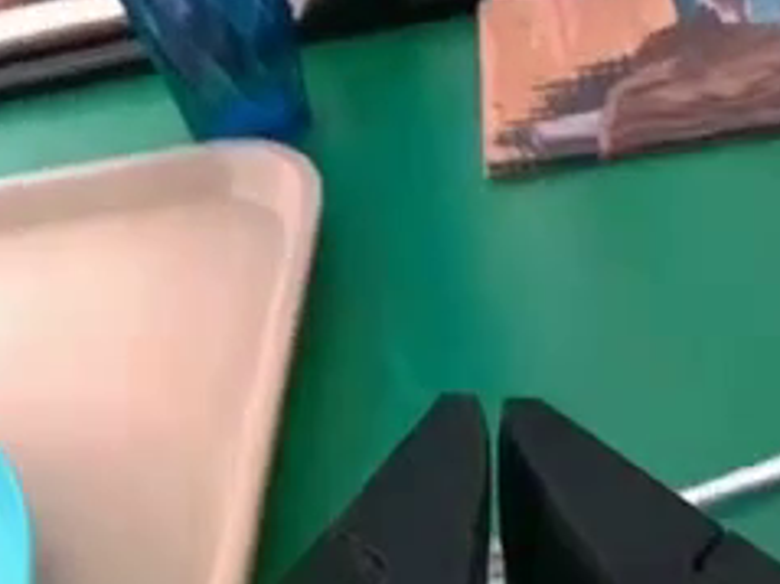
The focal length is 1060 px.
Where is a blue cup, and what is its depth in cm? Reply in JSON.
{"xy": [213, 17], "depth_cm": 52.1}
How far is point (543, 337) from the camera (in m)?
0.41
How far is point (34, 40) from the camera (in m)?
0.74
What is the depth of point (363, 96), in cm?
59.0
